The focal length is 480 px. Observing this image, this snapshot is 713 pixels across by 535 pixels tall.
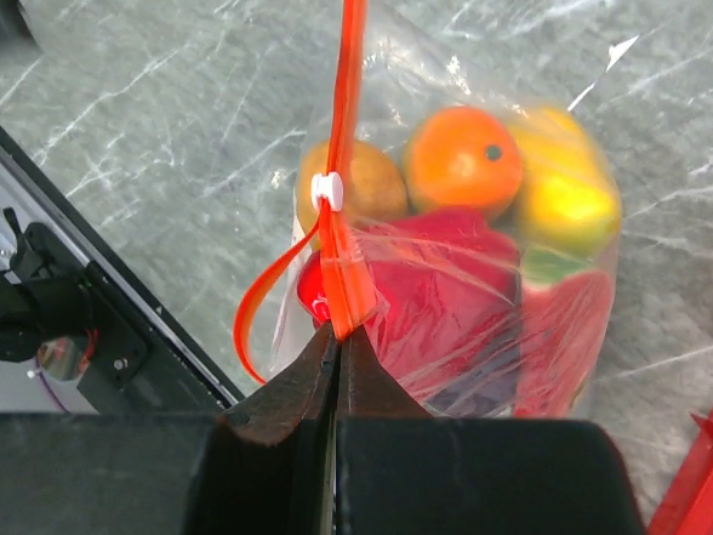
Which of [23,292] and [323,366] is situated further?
[23,292]

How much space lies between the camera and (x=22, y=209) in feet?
1.73

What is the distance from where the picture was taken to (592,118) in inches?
13.13

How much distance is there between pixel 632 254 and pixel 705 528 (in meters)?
0.17

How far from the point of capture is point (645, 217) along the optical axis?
32.9 cm

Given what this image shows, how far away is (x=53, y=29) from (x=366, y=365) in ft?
1.85

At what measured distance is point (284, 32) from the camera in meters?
0.40

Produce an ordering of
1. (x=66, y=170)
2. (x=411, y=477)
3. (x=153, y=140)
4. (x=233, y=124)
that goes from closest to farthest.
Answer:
1. (x=411, y=477)
2. (x=233, y=124)
3. (x=153, y=140)
4. (x=66, y=170)

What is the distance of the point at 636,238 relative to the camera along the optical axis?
333 mm

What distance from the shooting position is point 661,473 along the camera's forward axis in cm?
34.3

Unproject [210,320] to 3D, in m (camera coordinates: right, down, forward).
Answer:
(-0.142, 0.052, 0.462)

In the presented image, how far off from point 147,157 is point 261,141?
0.421 feet

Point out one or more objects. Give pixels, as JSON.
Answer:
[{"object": "orange-red zipper", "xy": [351, 129]}, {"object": "white slider", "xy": [326, 193]}, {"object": "yellow fruit", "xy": [565, 201]}]

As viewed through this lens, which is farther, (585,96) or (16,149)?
(16,149)

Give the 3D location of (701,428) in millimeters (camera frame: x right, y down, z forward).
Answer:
(224, 105, 304)

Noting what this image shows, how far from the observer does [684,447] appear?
0.34 m

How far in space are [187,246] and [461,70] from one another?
0.29 metres

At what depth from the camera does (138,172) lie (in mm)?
472
